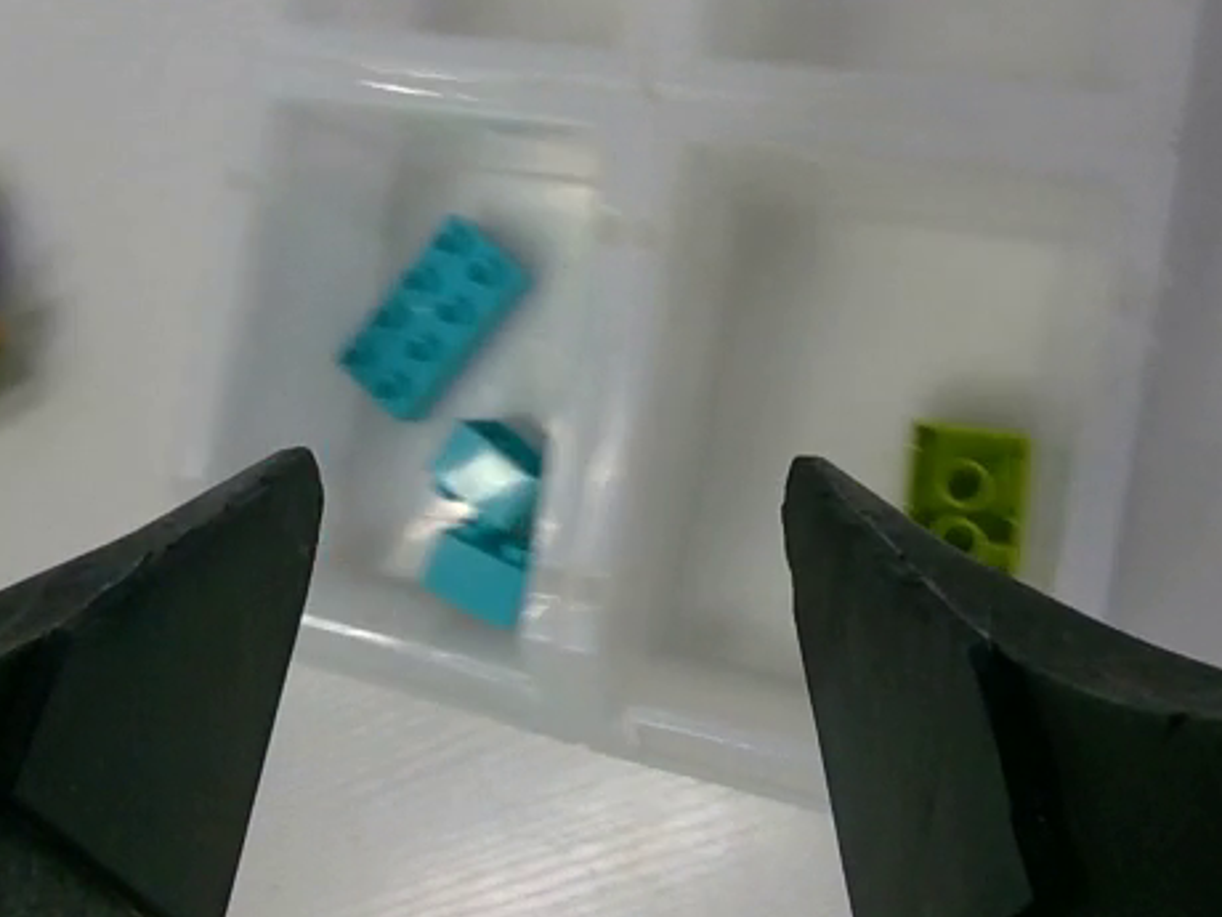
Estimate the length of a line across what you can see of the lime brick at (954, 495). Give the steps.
True span ≈ 3.1 cm
Edges: (907, 492), (1026, 500)
Apparent span = sqrt((1026 - 907)^2 + (500 - 492)^2) = 119 px
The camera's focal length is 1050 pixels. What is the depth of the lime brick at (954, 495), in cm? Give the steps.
Depth = focal length * true span / apparent span = 1050 * 3.1 / 119 = 27.4 cm
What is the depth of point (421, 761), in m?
0.35
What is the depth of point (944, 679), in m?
0.08
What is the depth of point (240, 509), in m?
0.12
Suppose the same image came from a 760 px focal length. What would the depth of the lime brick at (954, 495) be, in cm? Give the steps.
Depth = focal length * true span / apparent span = 760 * 3.1 / 119 = 19.8 cm
